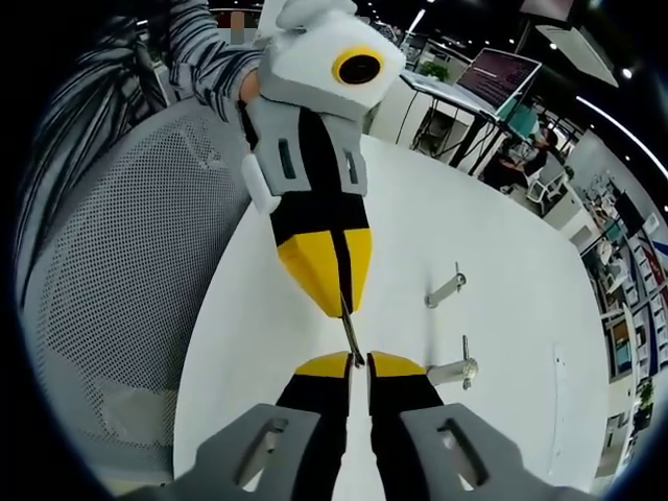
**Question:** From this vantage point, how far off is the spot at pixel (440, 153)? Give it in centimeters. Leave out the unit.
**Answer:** 190.4

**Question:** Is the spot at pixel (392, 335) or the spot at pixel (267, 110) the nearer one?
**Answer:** spot at pixel (267, 110)

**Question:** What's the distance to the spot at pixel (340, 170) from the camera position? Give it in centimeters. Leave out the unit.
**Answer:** 12.8

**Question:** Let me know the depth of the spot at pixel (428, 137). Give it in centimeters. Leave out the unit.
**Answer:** 210.3

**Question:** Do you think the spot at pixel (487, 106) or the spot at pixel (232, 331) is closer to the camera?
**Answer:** spot at pixel (232, 331)

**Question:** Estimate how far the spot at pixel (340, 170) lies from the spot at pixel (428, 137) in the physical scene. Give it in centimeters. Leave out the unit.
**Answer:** 251.4

